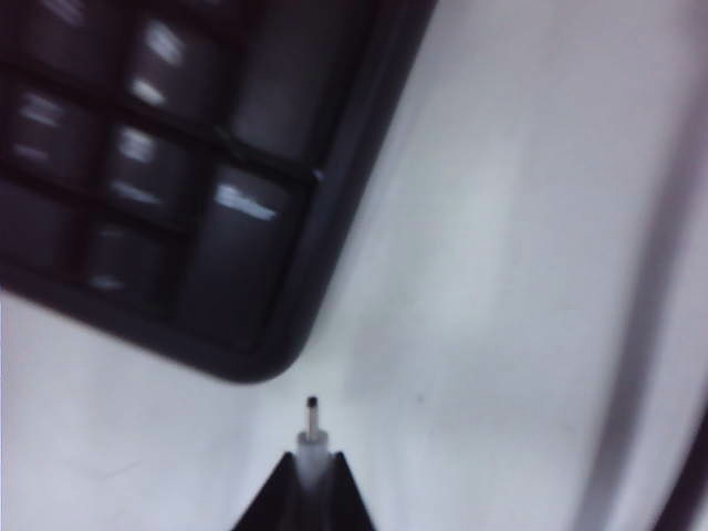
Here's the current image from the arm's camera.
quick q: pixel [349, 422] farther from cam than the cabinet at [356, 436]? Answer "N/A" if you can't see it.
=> N/A
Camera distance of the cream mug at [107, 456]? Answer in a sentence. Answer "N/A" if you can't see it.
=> N/A
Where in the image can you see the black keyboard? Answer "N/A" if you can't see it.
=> [167, 188]
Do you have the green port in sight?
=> No
